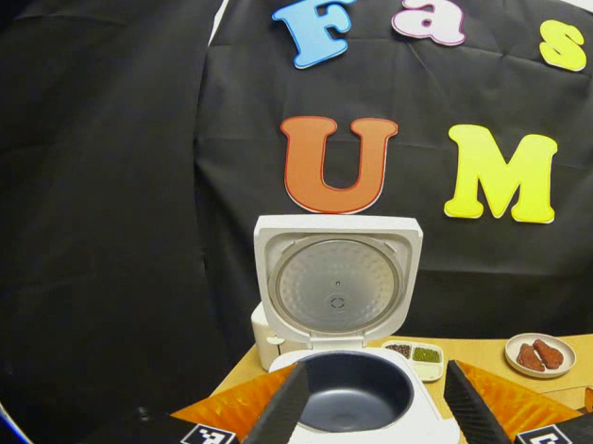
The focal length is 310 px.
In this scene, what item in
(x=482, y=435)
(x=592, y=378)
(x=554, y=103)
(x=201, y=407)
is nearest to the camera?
(x=482, y=435)

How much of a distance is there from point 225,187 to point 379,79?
1.777 ft

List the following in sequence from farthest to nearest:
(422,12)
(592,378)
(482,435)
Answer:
(422,12) > (592,378) > (482,435)

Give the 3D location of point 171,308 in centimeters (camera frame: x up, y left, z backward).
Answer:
(-25.1, 35.5, -74.2)

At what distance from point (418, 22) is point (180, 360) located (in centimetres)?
129.6

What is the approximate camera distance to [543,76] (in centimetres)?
56.0

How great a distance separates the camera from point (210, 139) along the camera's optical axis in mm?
821

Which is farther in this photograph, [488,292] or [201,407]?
[488,292]

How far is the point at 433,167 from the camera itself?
2.377ft

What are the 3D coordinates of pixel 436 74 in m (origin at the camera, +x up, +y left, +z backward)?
(0.477, -0.352, -0.680)

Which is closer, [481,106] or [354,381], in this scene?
[354,381]

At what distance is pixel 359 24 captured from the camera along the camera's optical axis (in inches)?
27.94

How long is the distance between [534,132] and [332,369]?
0.839m

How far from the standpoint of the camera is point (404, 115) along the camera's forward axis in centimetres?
72.9

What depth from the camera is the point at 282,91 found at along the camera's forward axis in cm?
80.1

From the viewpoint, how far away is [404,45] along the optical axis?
689mm

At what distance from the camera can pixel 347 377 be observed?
1.419 feet

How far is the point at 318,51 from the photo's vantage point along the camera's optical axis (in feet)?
2.491

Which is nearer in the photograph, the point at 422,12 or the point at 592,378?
the point at 592,378

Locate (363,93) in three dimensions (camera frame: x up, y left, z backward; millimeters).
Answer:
(405, -160, -752)

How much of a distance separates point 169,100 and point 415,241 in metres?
0.720

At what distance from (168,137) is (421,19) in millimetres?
798

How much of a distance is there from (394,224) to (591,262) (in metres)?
0.763
